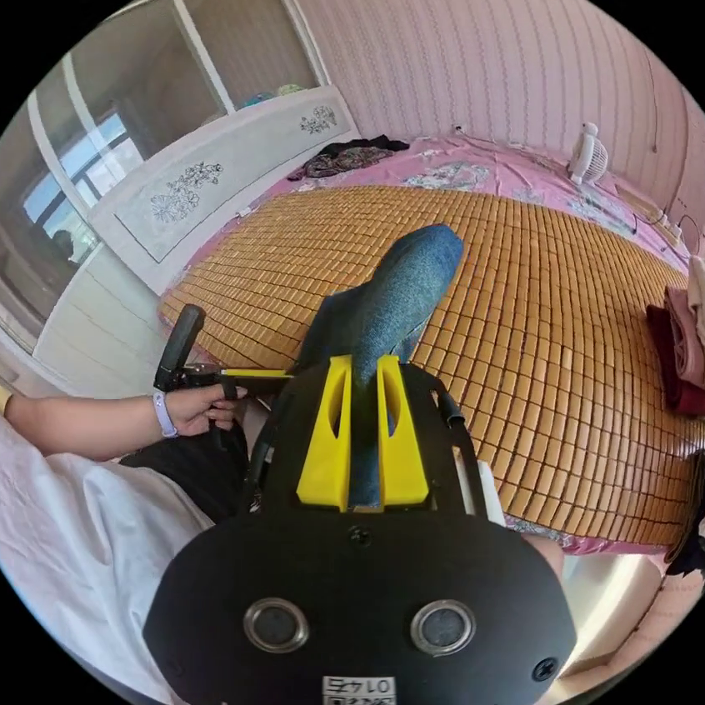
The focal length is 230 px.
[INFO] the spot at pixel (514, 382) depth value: 10.7 inches
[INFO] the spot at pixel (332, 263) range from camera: 20.2 inches
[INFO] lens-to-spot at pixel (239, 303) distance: 21.3 inches
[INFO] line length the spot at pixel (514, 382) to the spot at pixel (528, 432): 2.8 inches
